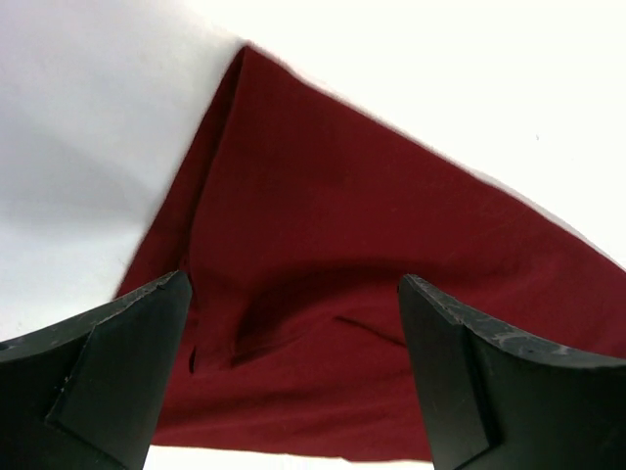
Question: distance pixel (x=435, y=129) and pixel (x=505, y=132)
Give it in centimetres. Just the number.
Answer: 4.5

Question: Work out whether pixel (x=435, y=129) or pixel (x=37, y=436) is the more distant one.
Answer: pixel (x=435, y=129)

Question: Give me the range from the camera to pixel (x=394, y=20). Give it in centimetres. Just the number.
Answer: 15.9

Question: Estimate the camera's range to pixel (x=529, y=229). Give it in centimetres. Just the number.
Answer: 24.6

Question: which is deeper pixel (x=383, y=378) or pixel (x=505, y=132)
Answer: pixel (x=383, y=378)

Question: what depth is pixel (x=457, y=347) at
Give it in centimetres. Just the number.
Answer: 9.3

